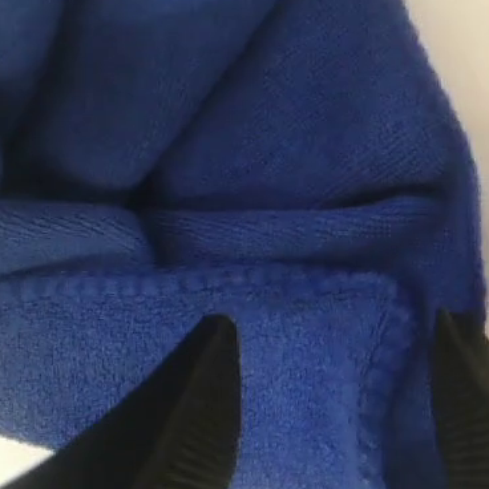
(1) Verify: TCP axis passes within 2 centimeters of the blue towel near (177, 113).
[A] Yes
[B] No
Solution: B
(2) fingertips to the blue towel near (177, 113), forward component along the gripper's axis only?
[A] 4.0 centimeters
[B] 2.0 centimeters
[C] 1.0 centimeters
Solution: A
